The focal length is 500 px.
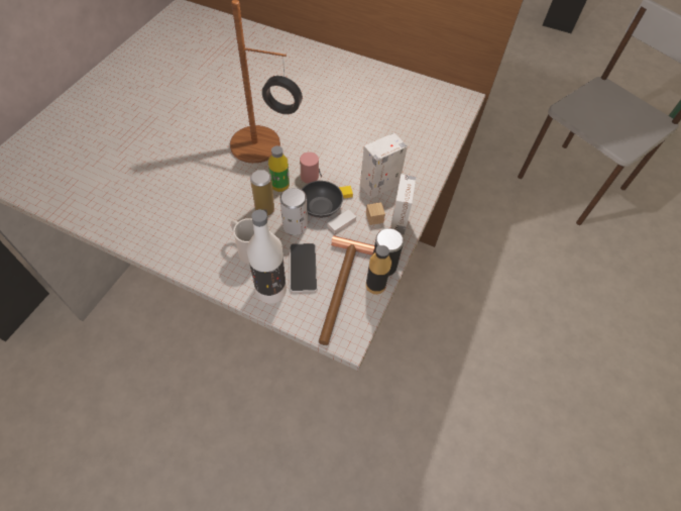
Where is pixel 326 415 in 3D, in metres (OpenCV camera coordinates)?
(-0.056, 0.625, 1.967)

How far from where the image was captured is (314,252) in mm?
1281

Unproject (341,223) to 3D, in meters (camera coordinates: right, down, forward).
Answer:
(0.002, -0.084, 1.325)

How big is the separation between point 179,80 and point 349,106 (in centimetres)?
57.5

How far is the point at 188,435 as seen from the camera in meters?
1.904

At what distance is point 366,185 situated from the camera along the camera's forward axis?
138.1 centimetres

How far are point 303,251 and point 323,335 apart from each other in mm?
244

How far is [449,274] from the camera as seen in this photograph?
7.668 feet

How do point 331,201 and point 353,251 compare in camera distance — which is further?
point 331,201

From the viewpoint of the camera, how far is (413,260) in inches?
93.35

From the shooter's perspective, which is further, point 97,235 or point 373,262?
point 97,235

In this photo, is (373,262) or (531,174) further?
(531,174)

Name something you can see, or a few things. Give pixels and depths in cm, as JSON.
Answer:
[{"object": "cylinder", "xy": [309, 167], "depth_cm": 135.7}, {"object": "block", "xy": [375, 213], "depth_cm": 131.7}, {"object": "bottle", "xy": [278, 170], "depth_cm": 132.0}]

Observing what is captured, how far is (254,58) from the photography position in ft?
5.616

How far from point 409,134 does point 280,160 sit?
451 millimetres

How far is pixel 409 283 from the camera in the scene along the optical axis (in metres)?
2.302

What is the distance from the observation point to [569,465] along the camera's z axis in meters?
1.909

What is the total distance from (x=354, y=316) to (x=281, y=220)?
320 mm
